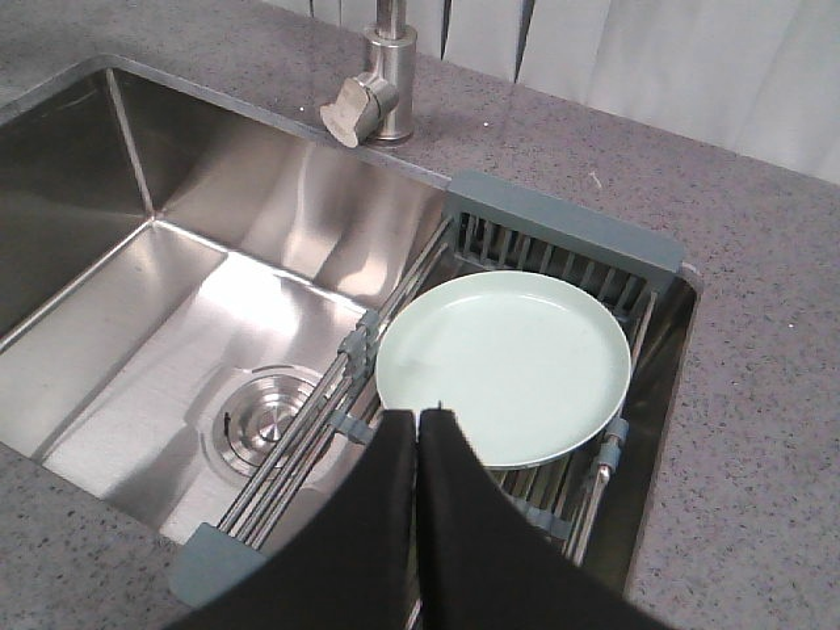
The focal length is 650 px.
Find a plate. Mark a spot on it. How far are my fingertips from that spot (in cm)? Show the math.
Where the fingertips would meet: at (420, 457), depth ~ 12.0 cm
Plate: at (517, 351), depth ~ 49.4 cm
Ahead = object depth - fingertip depth = 49.4 - 12.0 = 37.4 cm
Right of the fingertips ~ 7.4 cm
Down from the fingertips ~ 1.3 cm
Straight-line distance = sqrt(ahead**2 + right**2 + down**2) = sqrt(37.4**2 + 7.4**2 + 1.3**2) = 38.1 cm
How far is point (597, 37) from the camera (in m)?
0.587
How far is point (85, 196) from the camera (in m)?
0.671
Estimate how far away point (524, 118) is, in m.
0.612
